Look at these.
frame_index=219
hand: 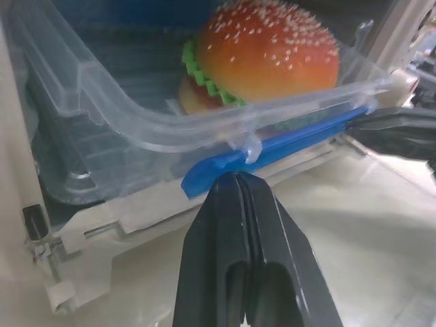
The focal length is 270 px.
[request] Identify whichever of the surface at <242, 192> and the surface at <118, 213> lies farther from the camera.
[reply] My answer is the surface at <118, 213>.
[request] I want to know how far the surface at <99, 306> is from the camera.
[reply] About 12.5cm from the camera.
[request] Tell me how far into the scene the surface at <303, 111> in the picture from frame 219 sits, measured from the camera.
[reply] About 12.8cm from the camera.
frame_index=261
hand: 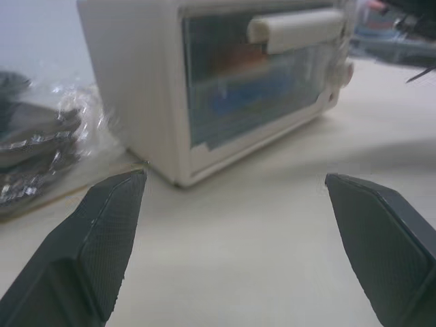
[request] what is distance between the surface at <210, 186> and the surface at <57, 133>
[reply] Roughly 17.0cm.
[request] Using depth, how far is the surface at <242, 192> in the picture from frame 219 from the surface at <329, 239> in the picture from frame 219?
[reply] About 15.1cm, straight-line.
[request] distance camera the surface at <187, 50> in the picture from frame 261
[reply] Depth: 20.9cm.
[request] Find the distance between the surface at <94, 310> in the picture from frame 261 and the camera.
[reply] It's about 6.4cm away.
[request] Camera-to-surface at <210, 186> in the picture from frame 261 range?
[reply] About 29.3cm.
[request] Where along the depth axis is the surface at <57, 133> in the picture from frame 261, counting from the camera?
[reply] 27.8cm, roughly.
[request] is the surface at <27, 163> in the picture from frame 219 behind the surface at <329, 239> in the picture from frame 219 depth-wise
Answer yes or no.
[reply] No
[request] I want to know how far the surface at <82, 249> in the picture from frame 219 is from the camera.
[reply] That's 12.5cm.
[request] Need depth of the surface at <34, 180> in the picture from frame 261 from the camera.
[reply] The camera is 25.3cm from the surface at <34, 180> in the picture from frame 261.
